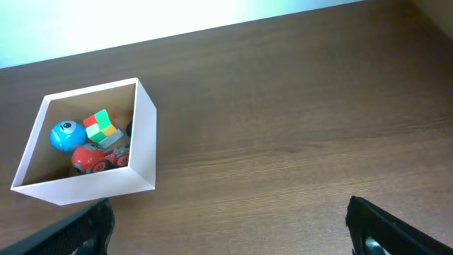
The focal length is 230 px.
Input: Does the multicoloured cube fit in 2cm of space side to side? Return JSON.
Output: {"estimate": false}
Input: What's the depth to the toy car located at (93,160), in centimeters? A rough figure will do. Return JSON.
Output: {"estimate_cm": 41}
